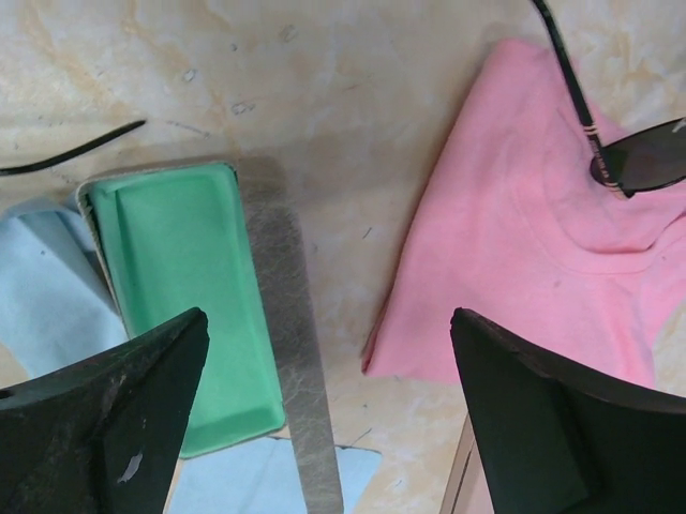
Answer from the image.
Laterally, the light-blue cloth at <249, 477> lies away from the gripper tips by 0.06 m to the left.
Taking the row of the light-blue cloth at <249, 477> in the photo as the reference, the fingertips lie above it.
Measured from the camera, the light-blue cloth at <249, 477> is 0.28 m away.
